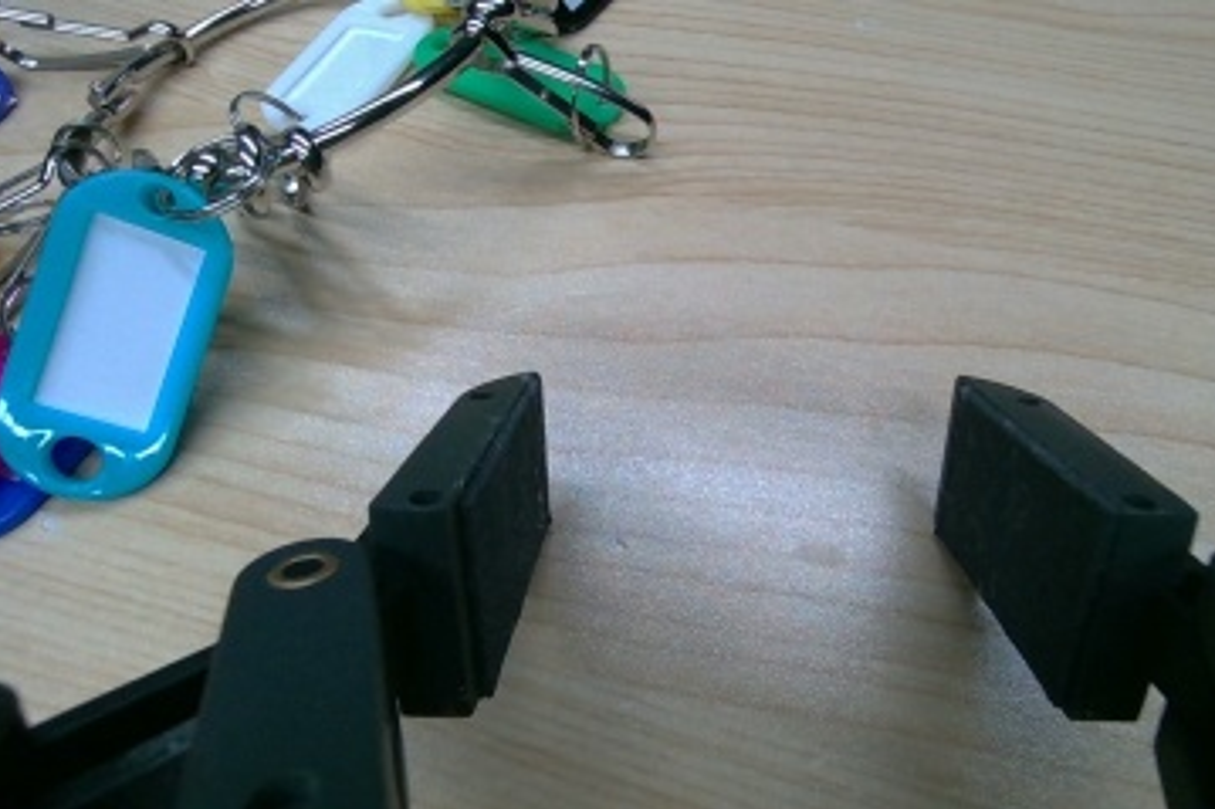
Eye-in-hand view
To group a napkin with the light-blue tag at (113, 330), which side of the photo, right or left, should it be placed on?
Left.
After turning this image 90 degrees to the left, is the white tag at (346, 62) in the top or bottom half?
Bottom.
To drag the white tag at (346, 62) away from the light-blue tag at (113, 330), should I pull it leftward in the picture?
No.
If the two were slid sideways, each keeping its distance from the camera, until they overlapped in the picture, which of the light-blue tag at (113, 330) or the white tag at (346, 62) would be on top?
The light-blue tag.
